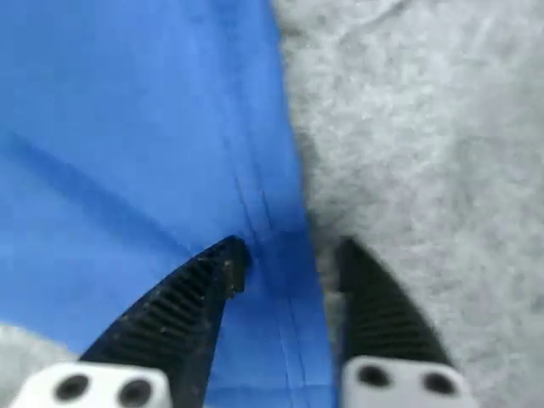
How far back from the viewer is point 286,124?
3.96 inches

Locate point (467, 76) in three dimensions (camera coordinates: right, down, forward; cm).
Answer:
(4.7, -2.9, 9.2)

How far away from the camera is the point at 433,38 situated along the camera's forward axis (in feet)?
0.289

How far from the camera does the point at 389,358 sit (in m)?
0.081

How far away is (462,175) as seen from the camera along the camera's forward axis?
0.104m

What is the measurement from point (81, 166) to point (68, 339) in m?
0.072

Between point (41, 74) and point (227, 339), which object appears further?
point (227, 339)

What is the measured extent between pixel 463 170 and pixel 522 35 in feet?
0.112

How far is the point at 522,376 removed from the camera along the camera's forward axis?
0.145 metres

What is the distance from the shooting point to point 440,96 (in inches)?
3.72

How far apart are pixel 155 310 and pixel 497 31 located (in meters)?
0.104

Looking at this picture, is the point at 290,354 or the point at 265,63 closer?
the point at 265,63

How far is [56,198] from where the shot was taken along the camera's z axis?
0.117m

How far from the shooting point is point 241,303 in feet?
0.432

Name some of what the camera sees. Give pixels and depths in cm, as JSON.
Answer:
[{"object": "stitched hem", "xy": [276, 205], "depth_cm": 11.3}]

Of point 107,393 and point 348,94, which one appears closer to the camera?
point 107,393

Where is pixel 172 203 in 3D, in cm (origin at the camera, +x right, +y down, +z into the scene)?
(-2.8, 0.1, 11.7)

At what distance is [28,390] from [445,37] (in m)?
0.113
